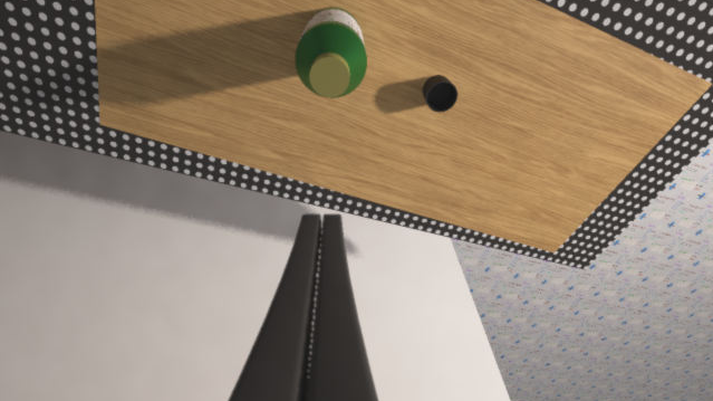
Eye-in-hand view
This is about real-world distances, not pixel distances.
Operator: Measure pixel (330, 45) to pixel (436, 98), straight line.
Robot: 0.182 meters
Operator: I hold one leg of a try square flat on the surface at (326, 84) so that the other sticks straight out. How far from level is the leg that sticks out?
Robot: 90 degrees
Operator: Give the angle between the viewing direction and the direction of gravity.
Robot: 36 degrees
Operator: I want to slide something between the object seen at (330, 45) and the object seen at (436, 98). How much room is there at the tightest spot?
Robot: 0.082 meters
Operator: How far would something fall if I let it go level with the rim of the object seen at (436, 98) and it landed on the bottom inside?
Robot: 0.024 meters
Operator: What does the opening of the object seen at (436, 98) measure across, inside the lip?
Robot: 0.033 meters
